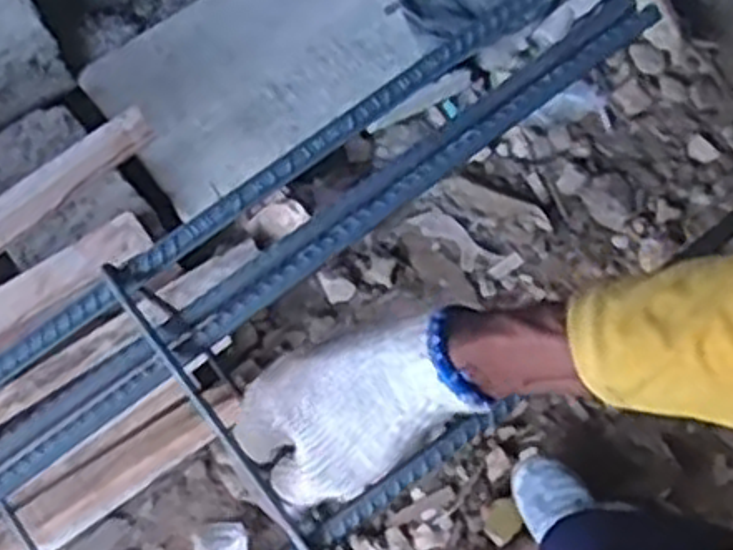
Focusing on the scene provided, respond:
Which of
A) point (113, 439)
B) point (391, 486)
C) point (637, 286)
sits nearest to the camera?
point (637, 286)

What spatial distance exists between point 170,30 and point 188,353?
128.8 centimetres

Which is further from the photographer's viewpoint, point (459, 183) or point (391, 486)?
point (459, 183)

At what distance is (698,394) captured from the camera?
1.451 ft

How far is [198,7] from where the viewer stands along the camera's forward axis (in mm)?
1788

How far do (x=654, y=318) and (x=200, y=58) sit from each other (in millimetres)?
1452

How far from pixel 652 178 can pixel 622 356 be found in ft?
4.699

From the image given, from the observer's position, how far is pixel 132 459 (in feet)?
5.263

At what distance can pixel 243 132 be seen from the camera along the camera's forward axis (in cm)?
173.6

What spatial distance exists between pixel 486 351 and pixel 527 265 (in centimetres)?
129.5

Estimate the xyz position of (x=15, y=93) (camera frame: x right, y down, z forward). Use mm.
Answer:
(-576, -297, 1728)

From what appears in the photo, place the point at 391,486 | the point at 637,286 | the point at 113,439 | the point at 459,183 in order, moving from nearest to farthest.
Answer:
the point at 637,286 → the point at 391,486 → the point at 113,439 → the point at 459,183

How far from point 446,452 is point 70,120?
1.346 metres

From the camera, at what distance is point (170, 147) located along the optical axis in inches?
67.42

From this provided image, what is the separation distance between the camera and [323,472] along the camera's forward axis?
0.496 meters

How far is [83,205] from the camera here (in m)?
1.665

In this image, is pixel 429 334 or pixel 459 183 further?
pixel 459 183

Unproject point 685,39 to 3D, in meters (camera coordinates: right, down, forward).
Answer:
(0.594, -0.438, 1.911)

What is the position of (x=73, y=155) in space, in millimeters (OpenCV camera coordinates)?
(-424, -173, 1521)

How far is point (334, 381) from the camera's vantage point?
1.628 ft

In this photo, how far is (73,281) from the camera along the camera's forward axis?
154.4 centimetres
